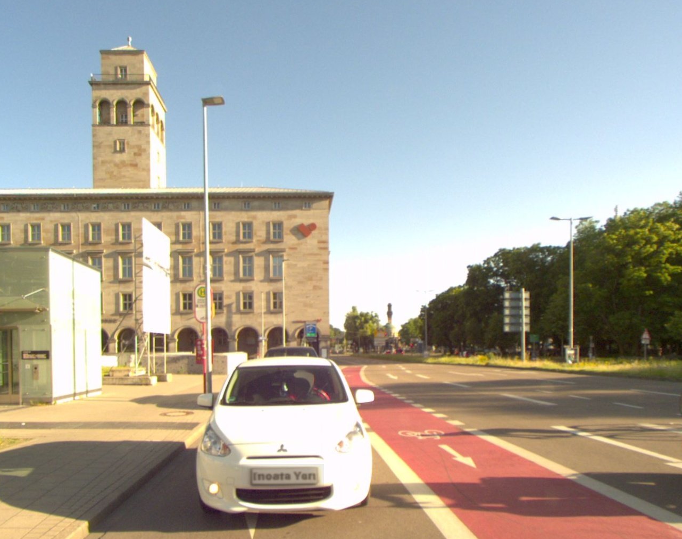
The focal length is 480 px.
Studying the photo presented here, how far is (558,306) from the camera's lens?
193 feet

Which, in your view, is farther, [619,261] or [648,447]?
[619,261]

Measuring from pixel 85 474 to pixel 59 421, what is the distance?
5.27m

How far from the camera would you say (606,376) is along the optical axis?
21.2 metres

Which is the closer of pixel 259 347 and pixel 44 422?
pixel 44 422

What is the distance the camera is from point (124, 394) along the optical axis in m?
16.1

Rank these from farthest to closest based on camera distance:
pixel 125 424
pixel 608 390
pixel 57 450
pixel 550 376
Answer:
pixel 550 376
pixel 608 390
pixel 125 424
pixel 57 450

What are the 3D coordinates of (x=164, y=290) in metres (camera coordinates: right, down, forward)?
(-8.32, 1.02, 22.25)

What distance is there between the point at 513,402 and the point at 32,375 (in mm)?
13031

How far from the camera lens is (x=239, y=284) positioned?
57.3 meters

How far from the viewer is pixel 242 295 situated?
57.1 m

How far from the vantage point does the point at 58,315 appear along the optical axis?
12813 mm

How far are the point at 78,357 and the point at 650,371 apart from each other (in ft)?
70.3

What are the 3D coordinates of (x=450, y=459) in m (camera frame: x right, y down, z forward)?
(1.58, 2.77, 6.82)

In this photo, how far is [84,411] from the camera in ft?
38.3

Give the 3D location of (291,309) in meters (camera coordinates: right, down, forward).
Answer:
(-6.11, 4.98, 57.42)

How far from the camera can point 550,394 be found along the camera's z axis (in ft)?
49.7

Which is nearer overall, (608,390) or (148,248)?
(608,390)

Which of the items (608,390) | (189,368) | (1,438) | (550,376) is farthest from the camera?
(189,368)

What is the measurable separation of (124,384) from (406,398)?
38.9 feet

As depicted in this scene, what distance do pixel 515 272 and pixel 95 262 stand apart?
203ft

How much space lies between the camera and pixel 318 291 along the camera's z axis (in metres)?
58.0

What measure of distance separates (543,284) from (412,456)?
263ft
